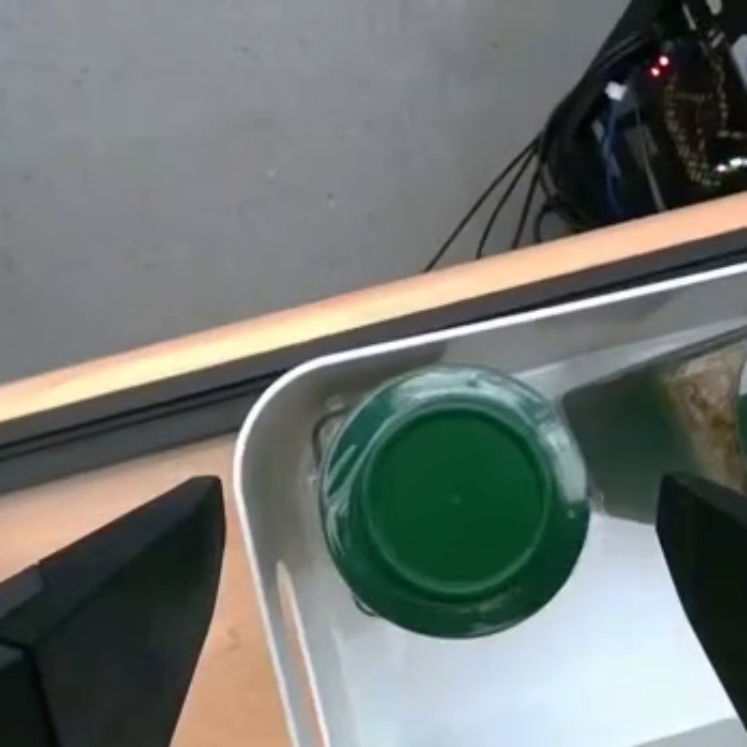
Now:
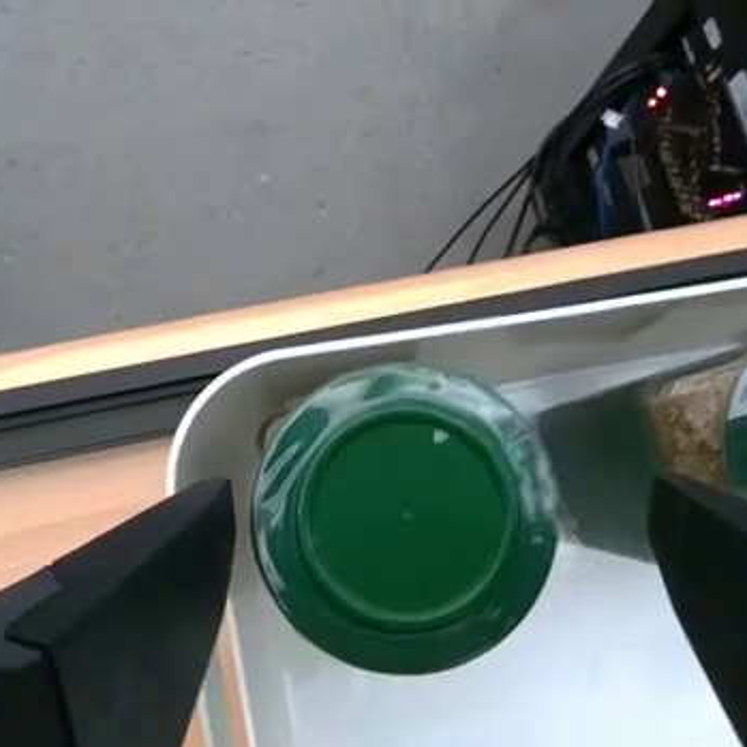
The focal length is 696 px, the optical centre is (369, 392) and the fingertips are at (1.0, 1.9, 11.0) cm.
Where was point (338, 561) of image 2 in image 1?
[399, 543]
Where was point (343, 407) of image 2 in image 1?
[394, 408]
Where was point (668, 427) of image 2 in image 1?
[685, 403]
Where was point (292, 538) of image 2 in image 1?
[357, 525]
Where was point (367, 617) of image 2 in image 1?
[426, 590]
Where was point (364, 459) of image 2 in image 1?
[416, 452]
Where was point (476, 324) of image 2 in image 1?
[501, 319]
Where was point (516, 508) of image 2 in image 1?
[551, 487]
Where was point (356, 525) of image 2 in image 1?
[412, 511]
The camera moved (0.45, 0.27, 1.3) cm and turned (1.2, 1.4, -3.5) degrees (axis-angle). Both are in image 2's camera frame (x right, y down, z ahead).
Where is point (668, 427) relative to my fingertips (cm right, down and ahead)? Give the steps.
Same point in image 1: (685, 403)
Lens distortion: small
Without the rotation = (685, 403) rotated by (-1.2, -1.4, 3.5) degrees = (663, 436)
Disparity in y = 436 - 427 = 9 px, too small to triangulate
Depth by eye ≈ 13.5 cm
Right of the camera = (x - centre x) * depth / focal length = (668 - 369) * 13.5 / 696 = 5.8 cm
Down from the camera = (y - centre y) * depth / focal length = (427 - 392) * 13.5 / 696 = 0.7 cm
Offset = (right, down, depth) - fingertips = (5.8, 0.7, 13.5) - (1.0, 1.9, 11.0) = (4.8, -1.2, 2.5) cm
Between the fingers? no
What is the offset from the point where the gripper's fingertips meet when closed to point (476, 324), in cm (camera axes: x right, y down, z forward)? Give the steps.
Same point in image 1: (501, 319)
Lens distortion: small
Without the rotation = (501, 319) rotated by (-1.2, -1.4, 3.5) degrees = (487, 342)
Disparity in y = 342 - 324 = 18 px
Pixels from centre = 342 - 392 = -50 px
Depth = (focal length * move down - pixels from centre * move ahead) / disparity = (696 * 0.27 - (-50) * 1.3) / 18 = (187.92 - (-65)) / 18 = 252.92 / 18 = 14.1 cm
Right of the camera = (x - centre x) * depth / focal length = (476 - 369) * 14.1 / 696 = 2.2 cm
Down from the camera = (y - centre y) * depth / focal length = (324 - 392) * 14.1 / 696 = -1.4 cm
Offset = (right, down, depth) - fingertips = (2.2, -1.4, 14.1) - (1.0, 1.9, 11.0) = (1.2, -3.3, 3.1) cm
Between the fingers? no
